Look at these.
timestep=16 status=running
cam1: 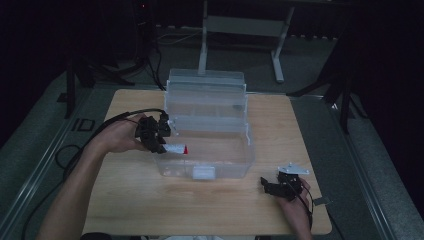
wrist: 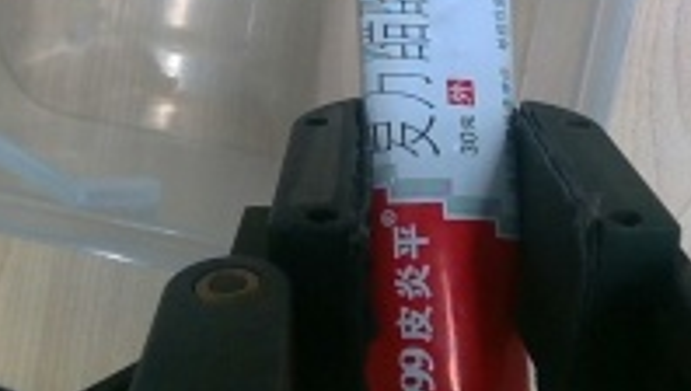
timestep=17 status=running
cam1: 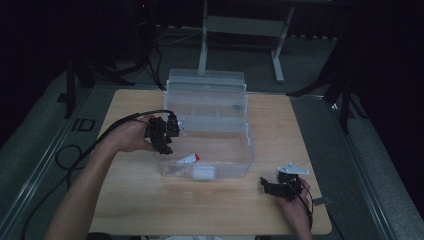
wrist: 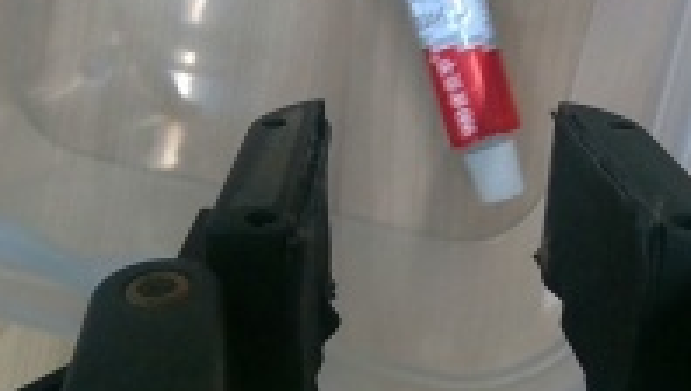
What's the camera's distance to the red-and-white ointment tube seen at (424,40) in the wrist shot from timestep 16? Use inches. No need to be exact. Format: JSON {"value_in": 4}
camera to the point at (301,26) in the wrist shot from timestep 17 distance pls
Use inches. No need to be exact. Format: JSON {"value_in": 9}
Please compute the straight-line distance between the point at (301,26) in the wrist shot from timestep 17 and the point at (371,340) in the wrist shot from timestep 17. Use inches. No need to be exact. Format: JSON {"value_in": 4}
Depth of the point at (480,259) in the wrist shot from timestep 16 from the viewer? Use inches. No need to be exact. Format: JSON {"value_in": 4}
